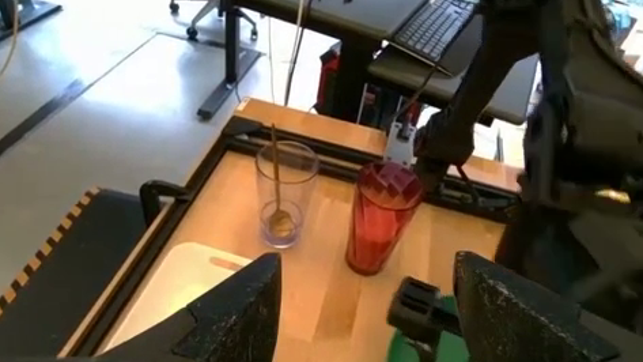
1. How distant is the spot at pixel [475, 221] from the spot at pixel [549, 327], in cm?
73.5 centimetres
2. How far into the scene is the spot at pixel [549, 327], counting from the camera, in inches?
2.6 inches
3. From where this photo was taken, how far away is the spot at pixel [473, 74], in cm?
56.3 centimetres
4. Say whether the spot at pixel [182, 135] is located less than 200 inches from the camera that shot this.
Yes
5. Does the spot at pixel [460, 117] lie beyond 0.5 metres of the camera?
Yes
